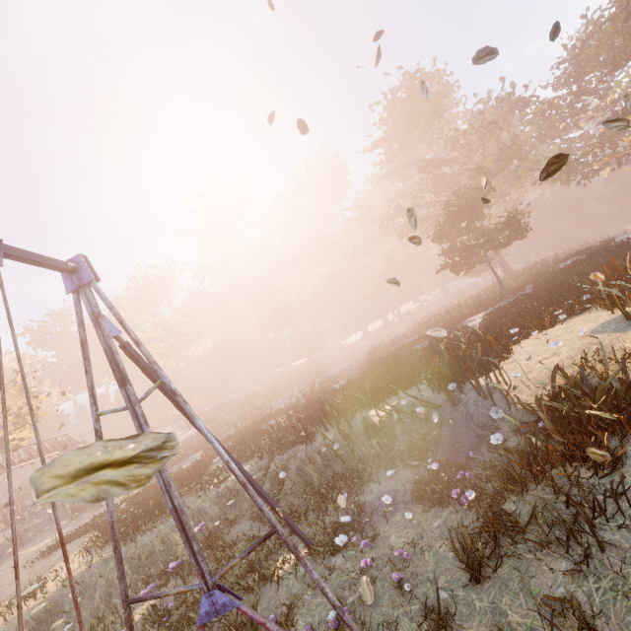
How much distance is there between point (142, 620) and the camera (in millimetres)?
7309

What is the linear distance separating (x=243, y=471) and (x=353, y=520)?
117 inches

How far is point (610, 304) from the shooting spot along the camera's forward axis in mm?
9180

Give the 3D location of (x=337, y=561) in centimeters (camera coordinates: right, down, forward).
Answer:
(43, 473, 606)

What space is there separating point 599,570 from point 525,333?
891cm

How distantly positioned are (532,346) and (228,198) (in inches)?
2367

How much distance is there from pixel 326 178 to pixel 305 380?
1460 inches

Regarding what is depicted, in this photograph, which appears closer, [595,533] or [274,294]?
[595,533]

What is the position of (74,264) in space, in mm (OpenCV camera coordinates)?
(-3149, -663, 4121)

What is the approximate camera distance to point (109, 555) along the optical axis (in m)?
10.3

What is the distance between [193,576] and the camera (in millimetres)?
8469

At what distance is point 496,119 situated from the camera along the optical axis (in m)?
34.5

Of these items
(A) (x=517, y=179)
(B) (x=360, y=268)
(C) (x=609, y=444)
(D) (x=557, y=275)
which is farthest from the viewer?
(B) (x=360, y=268)

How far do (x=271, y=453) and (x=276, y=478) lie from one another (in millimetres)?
2152

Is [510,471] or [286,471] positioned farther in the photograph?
[286,471]

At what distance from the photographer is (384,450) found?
994 centimetres

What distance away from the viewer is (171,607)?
279 inches

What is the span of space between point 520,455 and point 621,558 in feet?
6.72

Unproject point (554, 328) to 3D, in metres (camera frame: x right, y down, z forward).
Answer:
(7.48, 0.42, 9.87)

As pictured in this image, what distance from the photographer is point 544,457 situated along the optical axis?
16.7 ft

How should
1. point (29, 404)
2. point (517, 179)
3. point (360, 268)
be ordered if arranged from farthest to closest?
point (360, 268) → point (517, 179) → point (29, 404)

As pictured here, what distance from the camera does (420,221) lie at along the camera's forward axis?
3628 centimetres

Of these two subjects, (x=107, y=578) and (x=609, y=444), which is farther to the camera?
(x=107, y=578)
